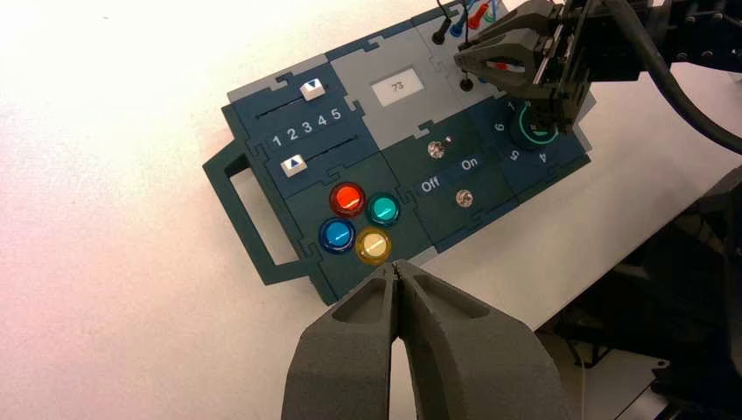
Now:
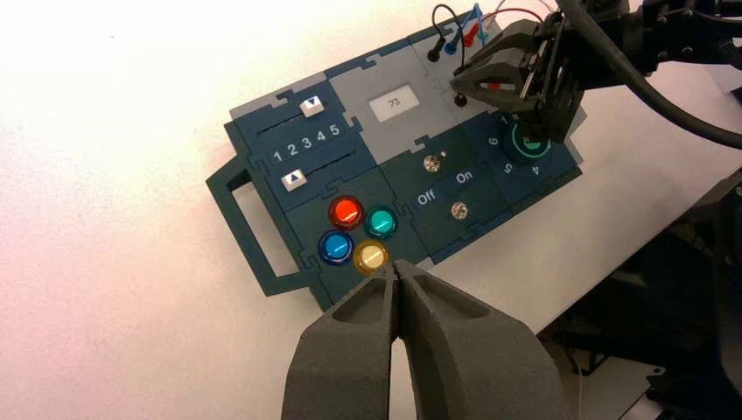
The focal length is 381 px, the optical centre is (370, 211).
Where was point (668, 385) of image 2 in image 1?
[674, 378]
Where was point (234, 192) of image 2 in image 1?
[232, 179]
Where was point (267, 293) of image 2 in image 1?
[266, 282]
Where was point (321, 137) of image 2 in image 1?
[322, 122]
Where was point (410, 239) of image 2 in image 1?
[414, 227]
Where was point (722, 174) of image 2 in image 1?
[730, 166]
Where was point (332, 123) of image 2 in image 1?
[334, 107]
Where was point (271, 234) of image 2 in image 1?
[271, 223]
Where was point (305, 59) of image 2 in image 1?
[306, 42]
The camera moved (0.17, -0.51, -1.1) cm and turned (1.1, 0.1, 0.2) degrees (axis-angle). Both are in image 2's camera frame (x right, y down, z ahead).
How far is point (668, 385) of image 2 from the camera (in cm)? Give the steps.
In image 1: (674, 378)
Lens distortion: small
With the camera's turn undone = (674, 378) rotated by (-1.1, -0.1, -0.2) degrees = (676, 385)
Disparity in x = 676 − 668 = 8 px, too small to triangulate
Depth by eye ≈ 47.1 cm
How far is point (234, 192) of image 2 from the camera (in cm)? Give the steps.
In image 1: (232, 179)
Lens distortion: small
With the camera's turn undone = (232, 179) rotated by (-1.1, -0.1, -0.2) degrees = (231, 187)
Disparity in y = 187 − 192 = -5 px, too small to triangulate
Depth by eye ≈ 41.9 cm
